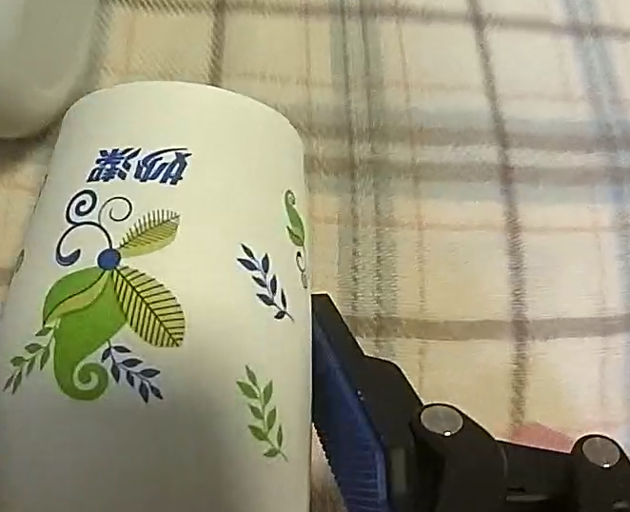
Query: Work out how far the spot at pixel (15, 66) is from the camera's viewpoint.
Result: Estimated at 12.7 cm.
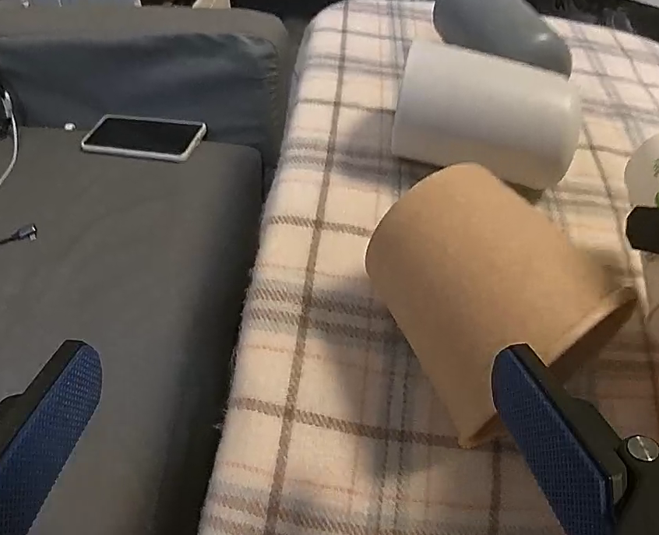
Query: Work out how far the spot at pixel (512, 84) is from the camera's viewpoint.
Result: Estimated at 22.7 cm.
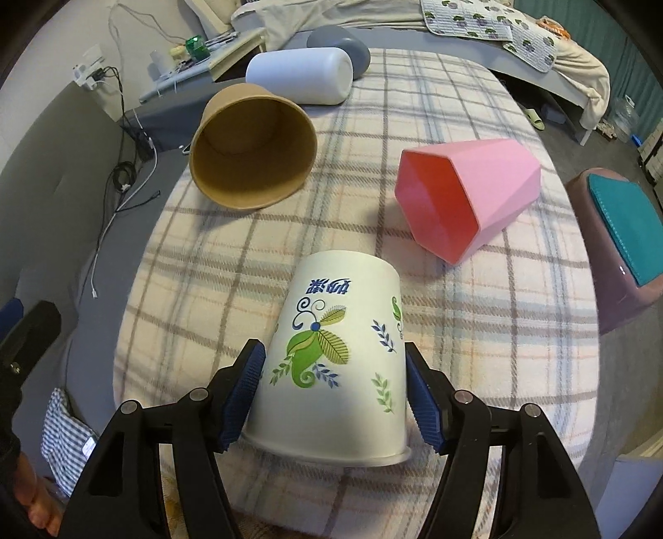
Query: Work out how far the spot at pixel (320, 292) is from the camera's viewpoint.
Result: Estimated at 9.5 cm.
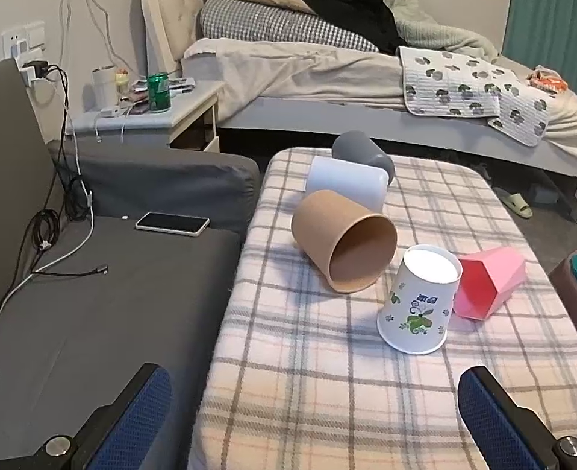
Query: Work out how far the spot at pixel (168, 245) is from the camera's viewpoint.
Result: Estimated at 75.8 cm.
